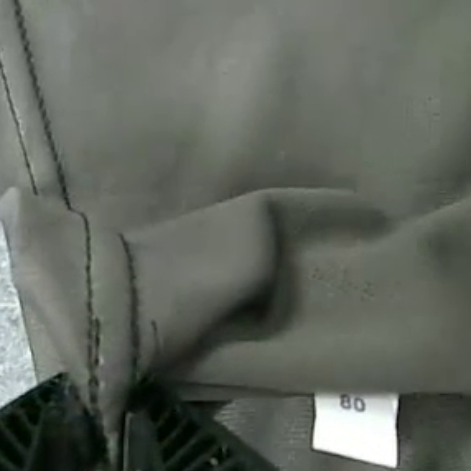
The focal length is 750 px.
The white tag at 356,427 is approximately 17 mm in width.
A straight line from the olive fabric at 317,139 to the white tag at 356,427 would be 62 mm long.
The olive fabric at 317,139 sits 162 mm from the camera.
